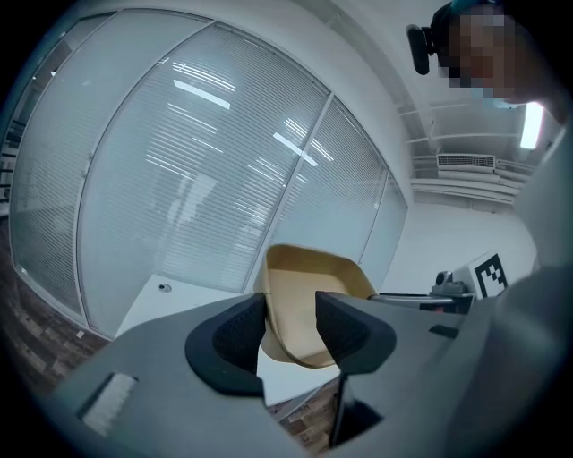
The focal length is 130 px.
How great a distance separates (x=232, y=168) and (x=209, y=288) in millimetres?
688

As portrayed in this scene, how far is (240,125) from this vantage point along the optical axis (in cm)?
60.3

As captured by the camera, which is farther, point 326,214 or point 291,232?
point 326,214

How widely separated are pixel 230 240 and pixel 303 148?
0.711m

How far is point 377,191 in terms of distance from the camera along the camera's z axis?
4.223 ft

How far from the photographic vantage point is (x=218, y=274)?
2.317ft

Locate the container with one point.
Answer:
[304,301]

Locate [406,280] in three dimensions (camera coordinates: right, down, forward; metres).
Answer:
(1.872, 0.824, 1.640)

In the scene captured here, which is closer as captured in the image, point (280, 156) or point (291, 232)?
point (280, 156)

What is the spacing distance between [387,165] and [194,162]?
72.06 inches

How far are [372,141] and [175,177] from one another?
1.633 meters

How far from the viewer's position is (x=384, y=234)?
1.521m

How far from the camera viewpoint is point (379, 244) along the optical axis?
4.892ft

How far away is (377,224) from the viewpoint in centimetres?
138.3

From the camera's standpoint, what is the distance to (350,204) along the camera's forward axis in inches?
43.51

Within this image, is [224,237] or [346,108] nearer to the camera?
[224,237]

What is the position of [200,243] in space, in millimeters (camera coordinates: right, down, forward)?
(-456, 82, 637)

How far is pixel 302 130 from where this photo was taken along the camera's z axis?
2.531ft
